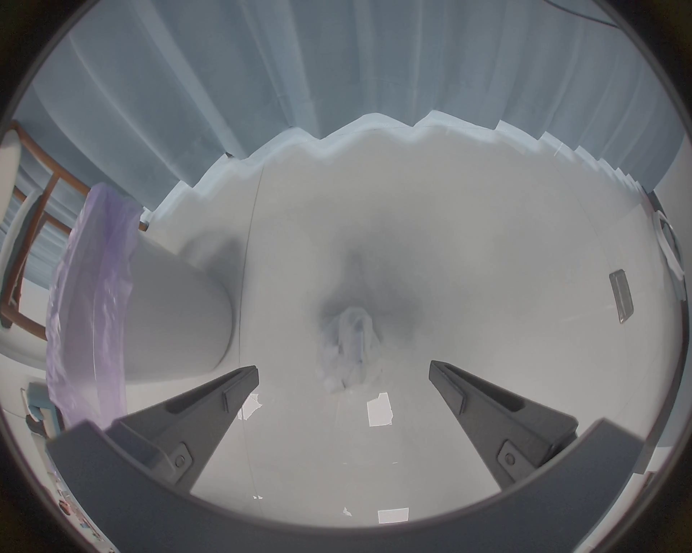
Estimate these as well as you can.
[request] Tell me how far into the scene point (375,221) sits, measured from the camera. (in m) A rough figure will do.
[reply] 0.29 meters
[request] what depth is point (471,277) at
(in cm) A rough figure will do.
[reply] 24 centimeters
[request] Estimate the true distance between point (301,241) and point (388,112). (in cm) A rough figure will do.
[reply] 37 centimeters
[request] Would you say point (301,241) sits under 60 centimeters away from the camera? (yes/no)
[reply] yes
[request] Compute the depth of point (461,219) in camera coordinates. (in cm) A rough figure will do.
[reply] 27 centimeters
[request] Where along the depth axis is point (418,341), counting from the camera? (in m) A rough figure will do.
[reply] 0.23 meters
